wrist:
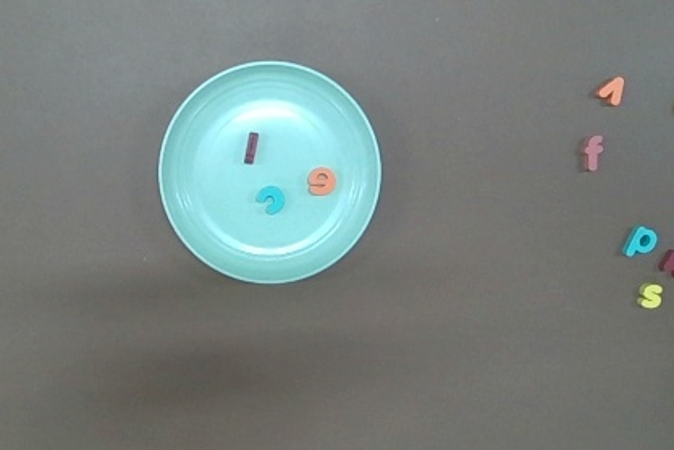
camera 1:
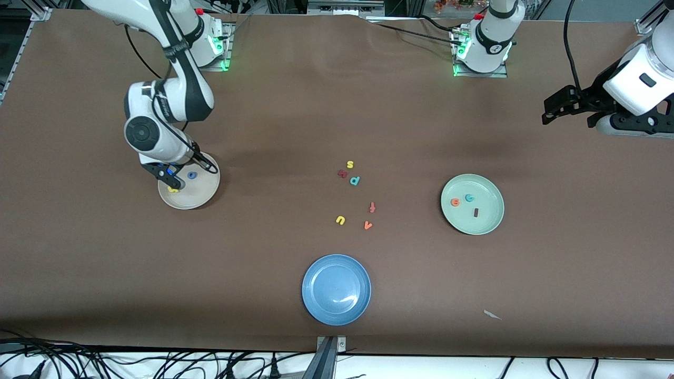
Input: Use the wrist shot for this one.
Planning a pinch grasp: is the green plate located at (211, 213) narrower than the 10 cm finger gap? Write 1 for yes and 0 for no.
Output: 0
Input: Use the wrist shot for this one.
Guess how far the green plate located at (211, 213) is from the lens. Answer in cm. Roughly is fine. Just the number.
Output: 58
